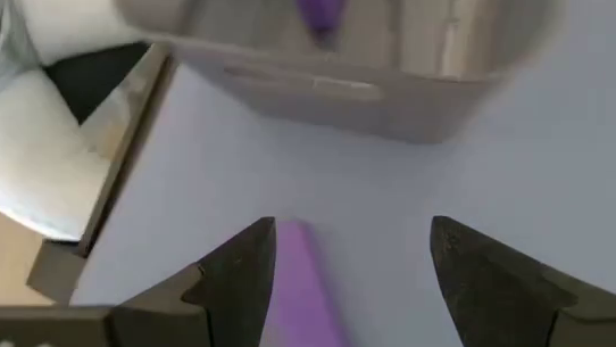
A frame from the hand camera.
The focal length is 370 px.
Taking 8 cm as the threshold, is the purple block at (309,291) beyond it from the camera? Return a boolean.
true
